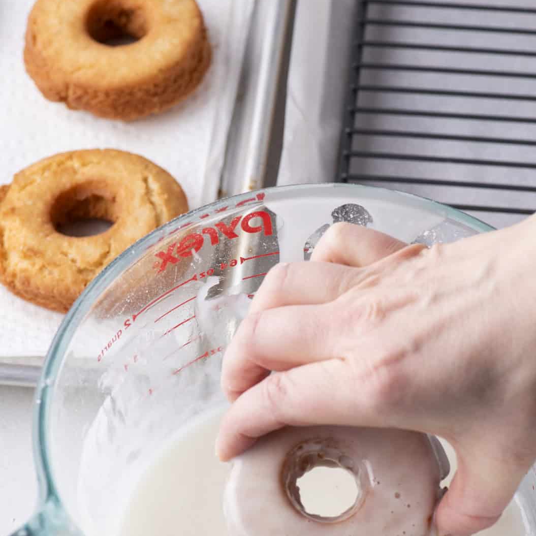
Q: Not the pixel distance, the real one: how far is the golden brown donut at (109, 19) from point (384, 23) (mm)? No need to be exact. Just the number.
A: 140
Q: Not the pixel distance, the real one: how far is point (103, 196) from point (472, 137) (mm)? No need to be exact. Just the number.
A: 165
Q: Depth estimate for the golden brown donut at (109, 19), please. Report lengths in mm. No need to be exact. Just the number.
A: 775
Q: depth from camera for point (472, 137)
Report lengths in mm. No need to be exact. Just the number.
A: 693
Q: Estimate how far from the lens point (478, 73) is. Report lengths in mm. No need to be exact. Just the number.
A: 700
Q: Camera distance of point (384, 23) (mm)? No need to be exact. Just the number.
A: 729
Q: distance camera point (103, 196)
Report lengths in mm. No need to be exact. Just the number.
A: 705
